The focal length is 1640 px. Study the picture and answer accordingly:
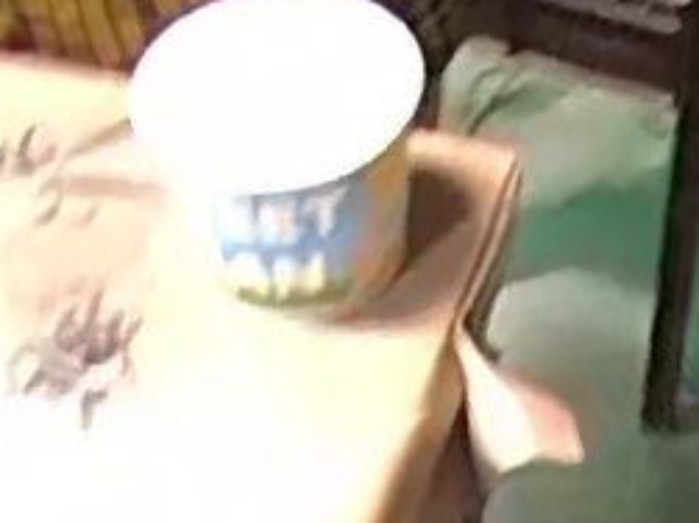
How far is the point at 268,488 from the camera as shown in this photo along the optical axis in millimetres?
563

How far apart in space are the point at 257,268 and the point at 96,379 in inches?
2.58

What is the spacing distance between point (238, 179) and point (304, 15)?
0.228 ft

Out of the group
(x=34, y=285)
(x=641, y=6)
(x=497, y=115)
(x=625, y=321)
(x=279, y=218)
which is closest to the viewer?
(x=279, y=218)

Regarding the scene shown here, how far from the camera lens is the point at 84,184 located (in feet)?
2.03

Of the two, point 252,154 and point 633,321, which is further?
point 633,321

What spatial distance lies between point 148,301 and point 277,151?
73 millimetres

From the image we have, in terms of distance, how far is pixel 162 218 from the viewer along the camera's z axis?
1.984ft

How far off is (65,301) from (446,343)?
136 mm

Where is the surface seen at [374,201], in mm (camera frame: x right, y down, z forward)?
(8, -19, 536)

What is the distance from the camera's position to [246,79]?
0.58 metres

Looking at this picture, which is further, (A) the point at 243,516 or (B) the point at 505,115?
(B) the point at 505,115

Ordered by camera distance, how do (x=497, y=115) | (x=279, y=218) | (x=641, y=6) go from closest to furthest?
(x=279, y=218), (x=641, y=6), (x=497, y=115)

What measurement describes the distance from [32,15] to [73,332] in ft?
0.52

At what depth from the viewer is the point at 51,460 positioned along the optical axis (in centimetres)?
54.2

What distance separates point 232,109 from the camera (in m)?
0.59

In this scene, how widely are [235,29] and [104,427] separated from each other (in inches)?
5.58

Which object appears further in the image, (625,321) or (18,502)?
(625,321)

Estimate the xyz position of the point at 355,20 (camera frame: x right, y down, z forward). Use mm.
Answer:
(2, -81, 560)

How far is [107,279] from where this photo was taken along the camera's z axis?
589 mm

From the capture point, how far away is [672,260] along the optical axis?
1438 mm

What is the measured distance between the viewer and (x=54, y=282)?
59.2 cm

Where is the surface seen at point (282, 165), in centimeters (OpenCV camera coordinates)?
(-2.4, -3.5, 60.1)
